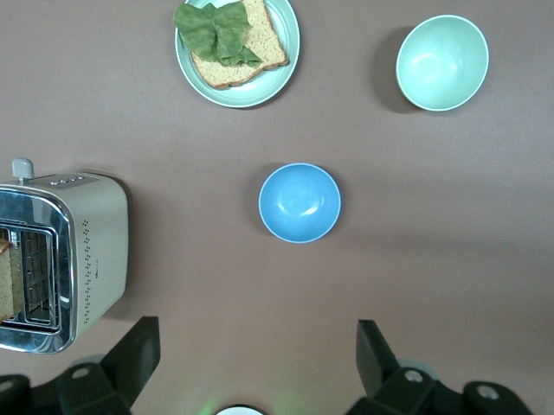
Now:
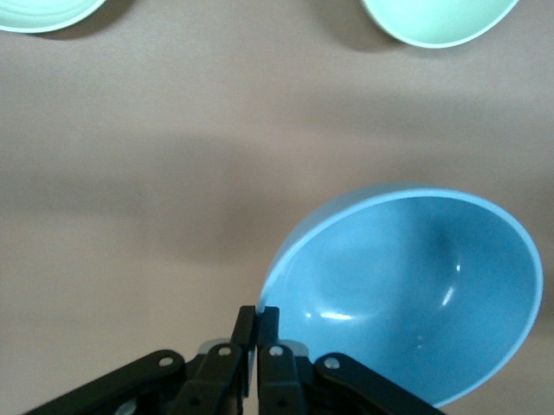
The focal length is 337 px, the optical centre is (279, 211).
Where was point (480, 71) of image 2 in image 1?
[468, 122]
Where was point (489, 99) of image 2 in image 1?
[475, 137]
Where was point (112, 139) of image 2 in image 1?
[263, 159]
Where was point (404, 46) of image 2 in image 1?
[424, 110]
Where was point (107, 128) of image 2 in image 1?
[262, 153]
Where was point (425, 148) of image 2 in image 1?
[440, 165]
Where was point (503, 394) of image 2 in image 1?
[515, 349]
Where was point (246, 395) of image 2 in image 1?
on the gripper
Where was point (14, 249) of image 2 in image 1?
[197, 223]
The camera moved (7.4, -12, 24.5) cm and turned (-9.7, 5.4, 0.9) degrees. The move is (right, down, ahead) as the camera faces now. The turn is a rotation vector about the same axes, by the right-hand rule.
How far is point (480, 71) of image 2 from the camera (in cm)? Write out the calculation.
Same point in image 1: (468, 122)
Lens distortion: small
Without the rotation = (468, 122) rotated by (9.7, -5.4, -0.9) degrees = (436, 61)
Parallax in x = 436 - 480 = -44 px
Pixels from centre = 436 - 279 = 157 px
Depth = (focal length * move right - pixels from centre * move ahead) / parallax = (337 * 7.4 - 157 * 24.5) / (-44) = (2493.8 - 3846.5) / (-44) = -1352.7 / (-44) = 30.7 cm
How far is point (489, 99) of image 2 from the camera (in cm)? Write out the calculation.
Same point in image 1: (475, 137)
Lens distortion: small
Without the rotation = (475, 137) rotated by (9.7, -5.4, -0.9) degrees = (442, 77)
Parallax in x = 442 - 489 = -47 px
Pixels from centre = 442 - 279 = 163 px
Depth = (focal length * move right - pixels from centre * move ahead) / parallax = (337 * 7.4 - 163 * 24.5) / (-47) = (2493.8 - 3993.5) / (-47) = -1499.7 / (-47) = 31.9 cm
